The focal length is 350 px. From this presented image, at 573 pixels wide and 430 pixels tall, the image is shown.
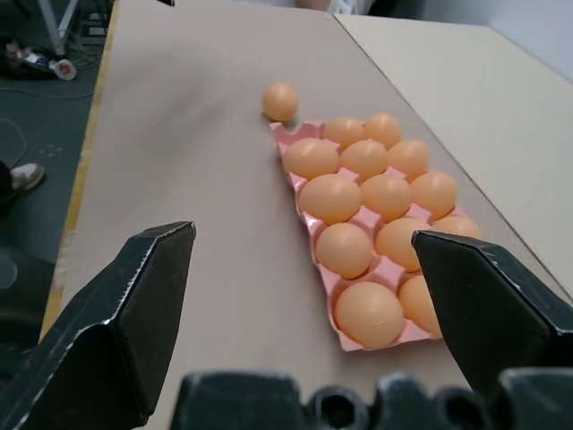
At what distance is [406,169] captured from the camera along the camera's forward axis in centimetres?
31.9

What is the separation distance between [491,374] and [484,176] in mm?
372

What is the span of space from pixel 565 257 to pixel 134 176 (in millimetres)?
392

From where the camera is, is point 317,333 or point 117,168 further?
point 117,168

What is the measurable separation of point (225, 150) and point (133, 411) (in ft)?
1.010

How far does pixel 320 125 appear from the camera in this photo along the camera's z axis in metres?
0.359

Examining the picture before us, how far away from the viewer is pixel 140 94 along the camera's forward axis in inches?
15.94

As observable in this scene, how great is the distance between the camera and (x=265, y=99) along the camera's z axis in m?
0.385

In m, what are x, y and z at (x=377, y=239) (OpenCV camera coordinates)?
(0.070, 0.019, 0.261)

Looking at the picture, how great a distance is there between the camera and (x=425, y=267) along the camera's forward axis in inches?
3.79

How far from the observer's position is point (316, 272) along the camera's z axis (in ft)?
0.890

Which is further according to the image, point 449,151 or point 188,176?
point 449,151

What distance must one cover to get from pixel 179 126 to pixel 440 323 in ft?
1.122

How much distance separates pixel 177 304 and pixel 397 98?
0.473 metres

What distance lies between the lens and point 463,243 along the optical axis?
0.259ft

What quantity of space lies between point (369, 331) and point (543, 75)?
0.686 meters

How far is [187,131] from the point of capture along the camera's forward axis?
14.50 inches

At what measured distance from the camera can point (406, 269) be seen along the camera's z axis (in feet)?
0.812

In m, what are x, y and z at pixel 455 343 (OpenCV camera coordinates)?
(0.041, 0.030, 0.082)

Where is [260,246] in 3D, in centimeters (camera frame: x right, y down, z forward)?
(-1.7, 2.6, 28.0)

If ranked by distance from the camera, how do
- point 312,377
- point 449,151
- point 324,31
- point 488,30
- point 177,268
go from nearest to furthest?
point 177,268, point 312,377, point 449,151, point 324,31, point 488,30

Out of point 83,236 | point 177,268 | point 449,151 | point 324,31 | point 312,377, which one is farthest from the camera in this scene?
point 324,31

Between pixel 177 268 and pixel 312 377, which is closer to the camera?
pixel 177 268
